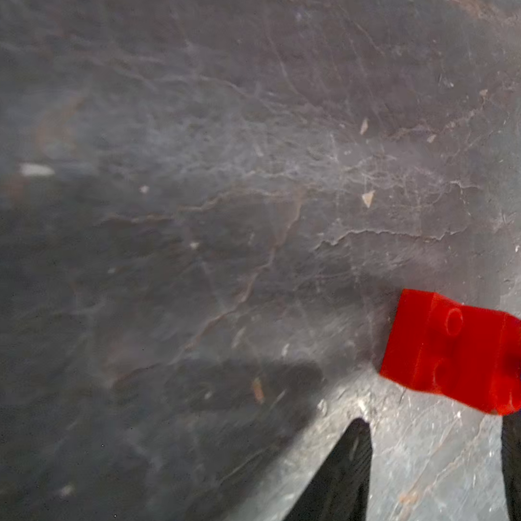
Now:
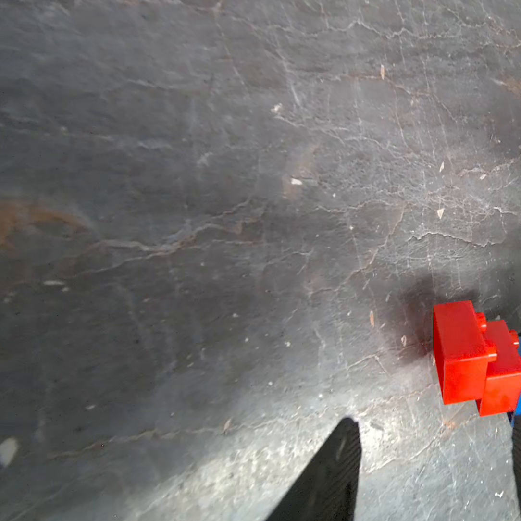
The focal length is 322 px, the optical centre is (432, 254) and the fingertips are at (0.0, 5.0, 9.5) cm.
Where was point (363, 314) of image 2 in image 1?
[239, 388]
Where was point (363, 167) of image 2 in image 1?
[206, 133]
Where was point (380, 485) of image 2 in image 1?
out of view
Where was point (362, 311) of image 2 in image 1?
[237, 384]
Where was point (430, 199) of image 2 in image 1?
[349, 179]
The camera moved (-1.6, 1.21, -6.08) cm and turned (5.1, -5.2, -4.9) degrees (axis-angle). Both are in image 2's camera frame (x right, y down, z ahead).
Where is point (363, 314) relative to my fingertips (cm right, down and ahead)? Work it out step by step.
In image 1: (239, 388)
Lens distortion: small
With the camera's turn undone = (239, 388) rotated by (-5.1, 5.2, 4.9) degrees = (259, 399)
Parallax in x = 259 - 363 = -104 px
Pixels from centre = 259 - 432 = -173 px
Depth = (focal length × move right - pixels from centre × move ahead) / parallax = (322 × (-1.6) - (-173) × (-6.08)) / (-104) = (-515.2 - 1051.84) / (-104) = -1567.04 / (-104) = 15.1 cm
Right of the camera ≈ -3.2 cm
Down from the camera ≈ 2.6 cm
Offset = (right, down, depth) - fingertips = (-3.2, 2.6, 15.1) - (0.0, 5.0, 9.5) = (-3.2, -2.4, 5.6) cm
Would closing now pinch that exact spot? no
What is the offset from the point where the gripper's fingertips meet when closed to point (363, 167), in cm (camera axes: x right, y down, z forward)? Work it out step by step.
In image 1: (206, 133)
Lens distortion: small
With the camera's turn undone = (206, 133) rotated by (-5.1, 5.2, 4.9) degrees = (262, 154)
Parallax in x = 262 - 363 = -101 px
Pixels from centre = 262 - 432 = -170 px
Depth = (focal length × move right - pixels from centre × move ahead) / parallax = (322 × (-1.6) - (-170) × (-6.08)) / (-101) = (-515.2 - 1033.6) / (-101) = -1548.8 / (-101) = 15.3 cm
Right of the camera ≈ -3.3 cm
Down from the camera ≈ -3.8 cm
Offset = (right, down, depth) - fingertips = (-3.3, -3.8, 15.3) - (0.0, 5.0, 9.5) = (-3.3, -8.8, 5.8) cm
Would closing now pinch that exact spot? no
